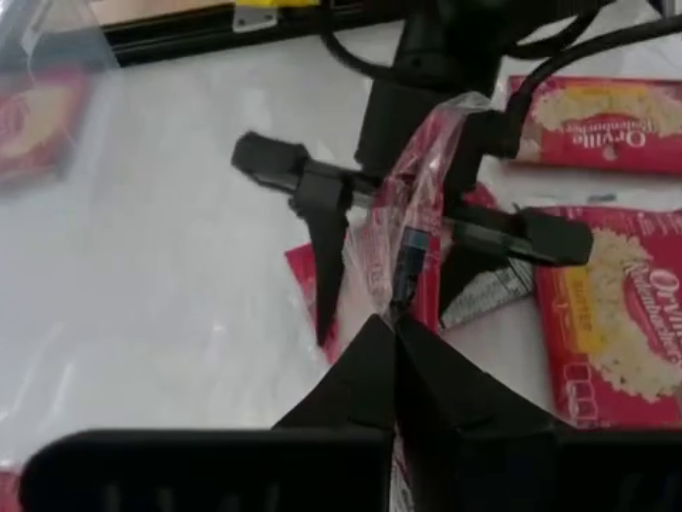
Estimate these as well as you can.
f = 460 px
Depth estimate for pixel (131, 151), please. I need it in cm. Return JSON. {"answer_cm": 44.7}
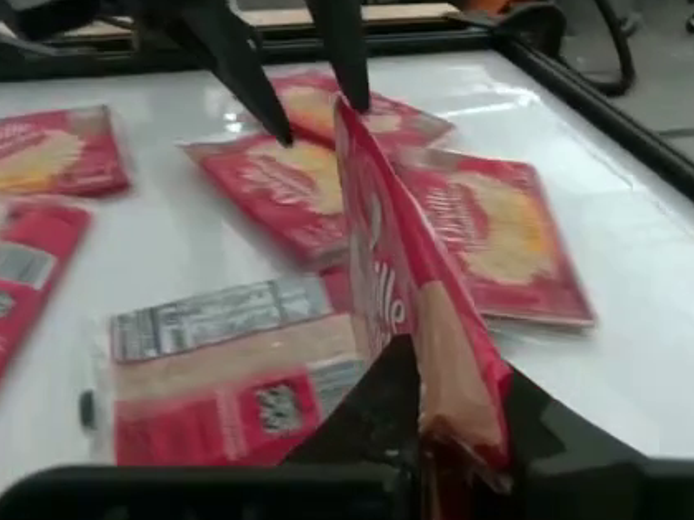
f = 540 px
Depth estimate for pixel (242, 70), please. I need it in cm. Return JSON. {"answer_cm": 18.9}
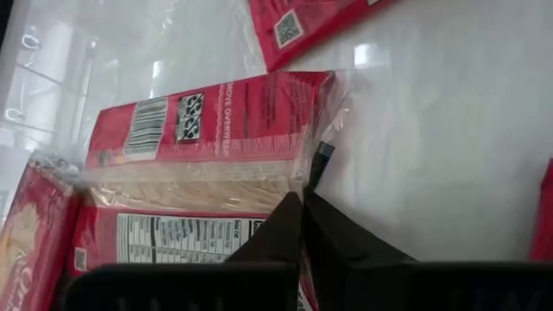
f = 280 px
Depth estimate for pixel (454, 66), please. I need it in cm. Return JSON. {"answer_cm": 9.0}
